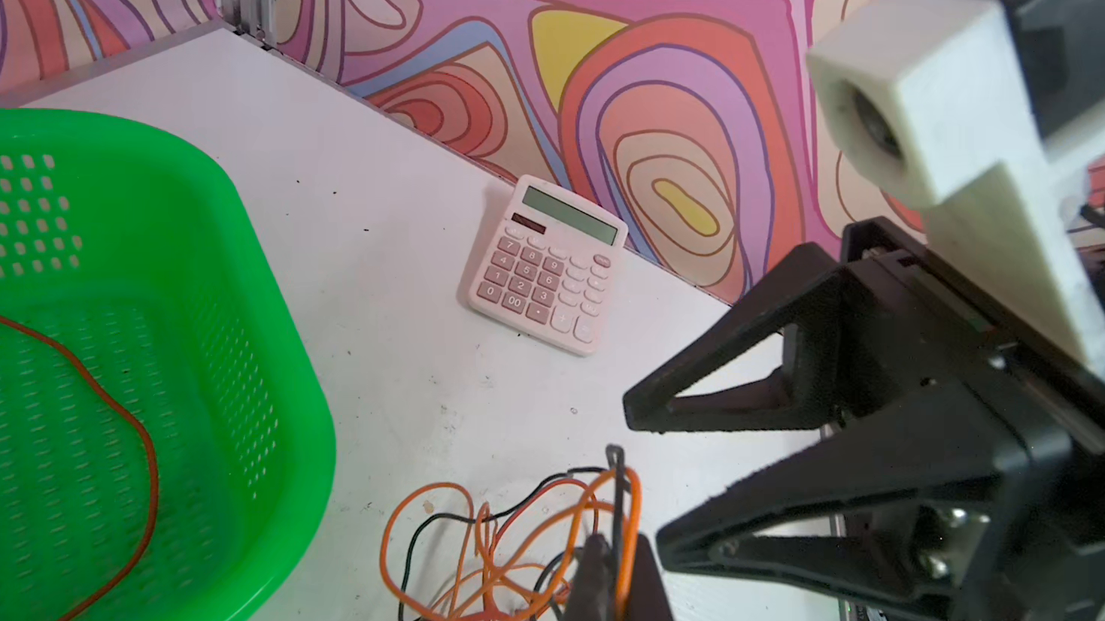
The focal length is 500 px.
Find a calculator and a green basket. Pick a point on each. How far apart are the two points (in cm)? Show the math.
Calculator: pixel (544, 274), depth ≈ 45.3 cm
Green basket: pixel (58, 218), depth ≈ 27.8 cm
Offset in the image plane ≈ 24.7 cm
Depth offset = 45.3 - 27.8 = 17.5 cm
Total distance = √(offset in the image plane² + depth offset²) = √(24.7² + 17.5²) = 30.3 cm
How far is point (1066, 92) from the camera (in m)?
0.085
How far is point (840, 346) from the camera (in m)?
0.169
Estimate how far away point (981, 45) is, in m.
0.080
